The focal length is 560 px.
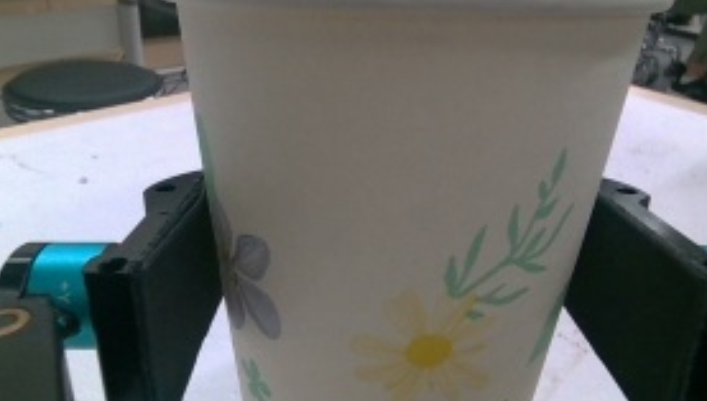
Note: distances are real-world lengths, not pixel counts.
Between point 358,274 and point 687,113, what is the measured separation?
0.586 m

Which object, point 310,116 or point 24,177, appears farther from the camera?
point 24,177

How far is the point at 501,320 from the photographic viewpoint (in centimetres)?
7.6

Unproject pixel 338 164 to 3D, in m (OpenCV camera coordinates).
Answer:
(-0.002, -0.004, 0.064)

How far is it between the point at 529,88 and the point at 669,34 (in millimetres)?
4038

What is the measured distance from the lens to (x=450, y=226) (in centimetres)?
6.7

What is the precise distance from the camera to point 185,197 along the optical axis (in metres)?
0.089

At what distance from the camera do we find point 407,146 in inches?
2.44

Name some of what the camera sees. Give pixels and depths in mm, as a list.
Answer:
- cup (399, 154): 63 mm

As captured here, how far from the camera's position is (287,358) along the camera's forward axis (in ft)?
0.264

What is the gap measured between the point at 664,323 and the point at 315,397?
0.164ft

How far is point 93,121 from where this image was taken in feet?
1.357

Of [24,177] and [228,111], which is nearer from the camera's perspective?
[228,111]

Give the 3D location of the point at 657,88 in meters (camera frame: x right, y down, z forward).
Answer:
(1.591, -0.588, 2.932)

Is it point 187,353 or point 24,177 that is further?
point 24,177

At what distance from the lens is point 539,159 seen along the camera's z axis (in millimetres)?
66

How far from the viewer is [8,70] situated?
5.583 ft

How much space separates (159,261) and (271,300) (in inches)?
0.64
